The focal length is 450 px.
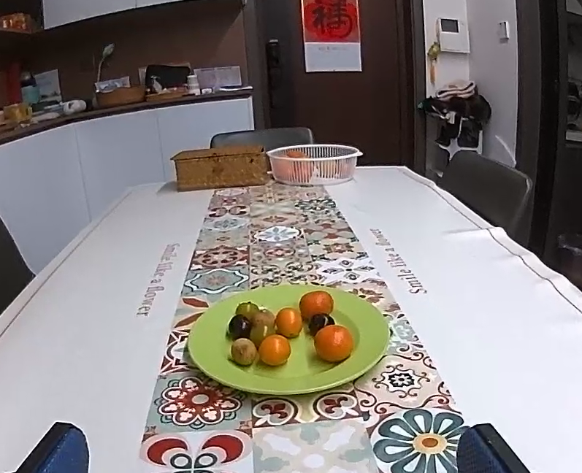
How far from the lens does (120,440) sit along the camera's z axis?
1.166 ft

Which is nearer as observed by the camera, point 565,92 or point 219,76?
point 565,92

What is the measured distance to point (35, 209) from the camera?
158.6 cm

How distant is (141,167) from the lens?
216.1 centimetres

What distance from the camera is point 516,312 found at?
1.758ft

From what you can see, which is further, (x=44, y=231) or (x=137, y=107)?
(x=137, y=107)

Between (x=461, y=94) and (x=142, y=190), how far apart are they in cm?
176.3

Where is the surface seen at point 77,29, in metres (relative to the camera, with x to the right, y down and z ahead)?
(-1.098, -1.135, 2.007)

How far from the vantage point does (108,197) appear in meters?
2.181

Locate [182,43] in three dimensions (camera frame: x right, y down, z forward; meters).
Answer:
(-0.566, -1.062, 2.233)

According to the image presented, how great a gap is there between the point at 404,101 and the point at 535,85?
90.6 cm

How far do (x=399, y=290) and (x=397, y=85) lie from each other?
227.8 centimetres

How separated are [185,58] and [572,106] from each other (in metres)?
2.118

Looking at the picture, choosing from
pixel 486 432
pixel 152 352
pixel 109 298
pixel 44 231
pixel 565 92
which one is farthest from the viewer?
pixel 565 92

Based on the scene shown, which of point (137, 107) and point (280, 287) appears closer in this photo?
point (280, 287)

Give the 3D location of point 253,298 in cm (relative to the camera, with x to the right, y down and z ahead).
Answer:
(-4.8, 8.0, 57.0)

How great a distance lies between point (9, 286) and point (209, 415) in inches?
40.65

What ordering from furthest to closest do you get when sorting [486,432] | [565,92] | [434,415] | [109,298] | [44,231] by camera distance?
[565,92] > [44,231] > [109,298] > [434,415] > [486,432]

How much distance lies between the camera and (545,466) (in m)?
0.295

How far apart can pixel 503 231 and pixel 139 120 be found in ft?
5.938

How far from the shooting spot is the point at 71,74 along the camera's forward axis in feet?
7.245

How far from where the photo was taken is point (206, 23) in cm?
221.4

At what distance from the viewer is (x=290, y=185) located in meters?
1.230
